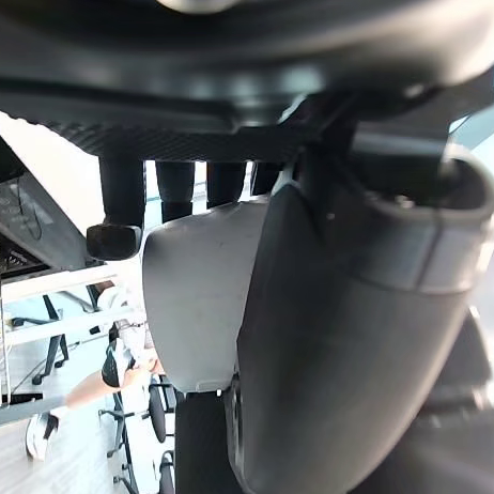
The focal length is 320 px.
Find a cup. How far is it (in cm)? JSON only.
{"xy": [194, 293], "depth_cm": 10.7}
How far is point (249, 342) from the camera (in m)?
0.071
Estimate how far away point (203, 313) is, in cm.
10.7
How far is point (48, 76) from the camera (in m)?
0.044
